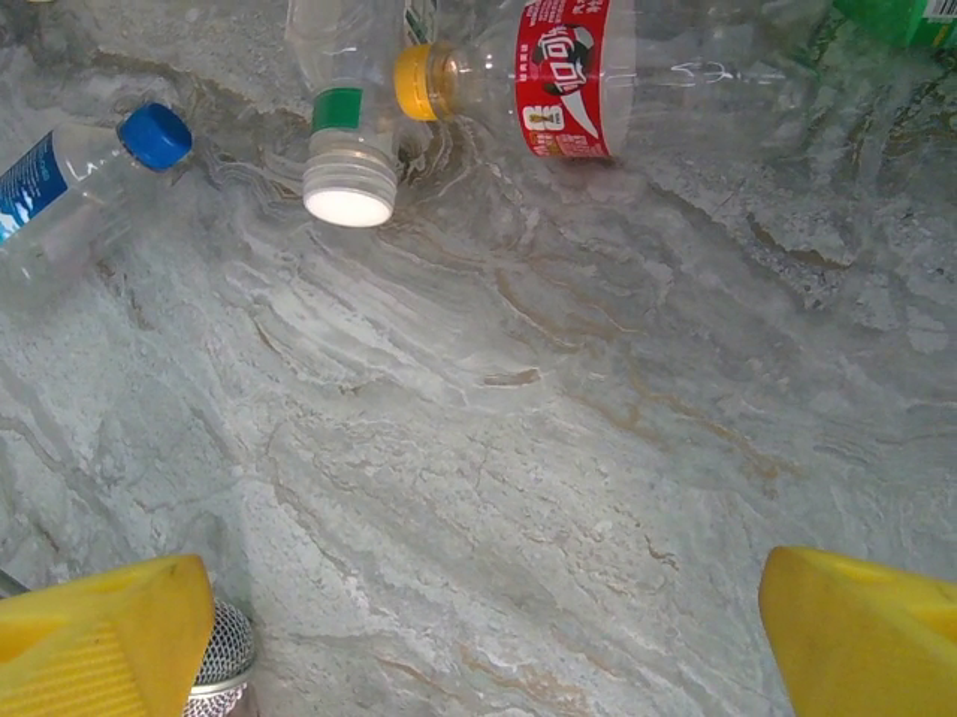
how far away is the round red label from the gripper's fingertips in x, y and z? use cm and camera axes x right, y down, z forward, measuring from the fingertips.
2.6, -14.8, 10.5
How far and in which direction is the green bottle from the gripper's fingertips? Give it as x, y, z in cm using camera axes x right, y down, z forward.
14.1, -14.9, 10.3
